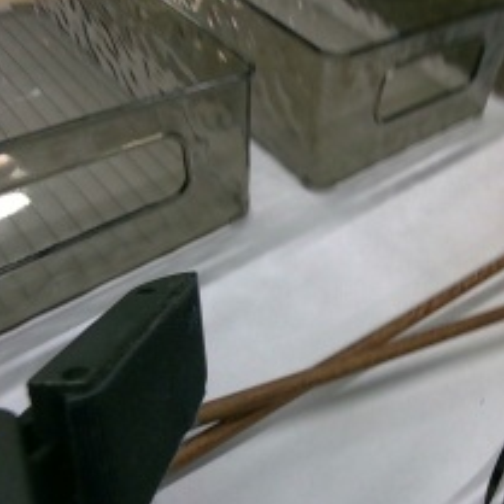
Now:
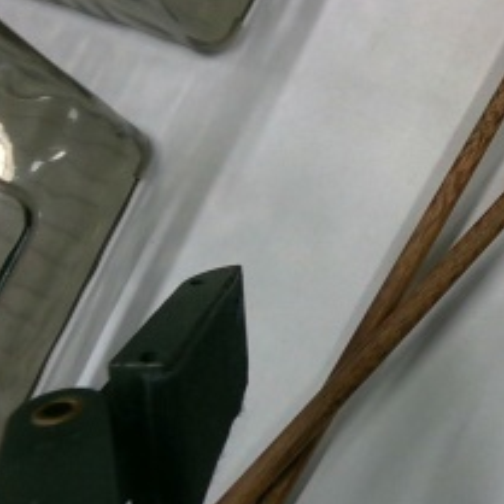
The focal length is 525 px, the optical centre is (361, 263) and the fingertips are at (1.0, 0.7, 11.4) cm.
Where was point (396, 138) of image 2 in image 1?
[397, 280]
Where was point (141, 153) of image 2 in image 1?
[239, 210]
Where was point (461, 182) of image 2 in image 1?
[430, 309]
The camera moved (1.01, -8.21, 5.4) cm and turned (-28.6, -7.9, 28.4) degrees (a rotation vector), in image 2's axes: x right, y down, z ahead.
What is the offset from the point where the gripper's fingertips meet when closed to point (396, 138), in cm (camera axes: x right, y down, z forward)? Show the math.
In image 1: (397, 280)
Lens distortion: small
With the camera's turn undone = (397, 280) rotated by (28.6, 7.9, -28.4) degrees = (411, -36)
Disparity in y = -36 − 138 = -174 px
Pixels from centre = -36 − 263 = -299 px
Depth = (focal length × move down − pixels from centre × move ahead) / disparity = (525 × (-8.21) − (-299) × 5.4) / (-174) = (-4310.25 − (-1614.6)) / (-174) = -2695.65 / (-174) = 15.5 cm
Right of the camera = (x − centre x) × depth / focal length = (396 − 361) × 15.5 / 525 = 1.0 cm
Down from the camera = (y − centre y) × depth / focal length = (138 − 263) × 15.5 / 525 = -3.7 cm
Offset = (right, down, depth) − fingertips = (1.0, -3.7, 15.5) − (1.0, 0.7, 11.4) = (0.0, -4.4, 4.1) cm
If I closed now, would that point be between the fingertips? no
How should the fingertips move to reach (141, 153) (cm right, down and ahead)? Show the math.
In image 1: (239, 210)
Lens distortion: small
With the camera's turn undone = (239, 210) rotated by (28.6, 7.9, -28.4) degrees = (216, -15)
Disparity in y = -15 − 153 = -168 px
Pixels from centre = -15 − 263 = -278 px
Depth = (focal length × move down − pixels from centre × move ahead) / disparity = (525 × (-8.21) − (-278) × 5.4) / (-168) = (-4310.25 − (-1501.2)) / (-168) = -2809.05 / (-168) = 16.7 cm
Right of the camera = (x − centre x) × depth / focal length = (141 − 361) × 16.7 / 525 = -7.0 cm
Down from the camera = (y − centre y) × depth / focal length = (153 − 263) × 16.7 / 525 = -3.5 cm
Offset = (right, down, depth) − fingertips = (-7.0, -3.5, 16.7) − (1.0, 0.7, 11.4) = (-8.0, -4.2, 5.3) cm
If I closed now, would that point be between the fingertips? no
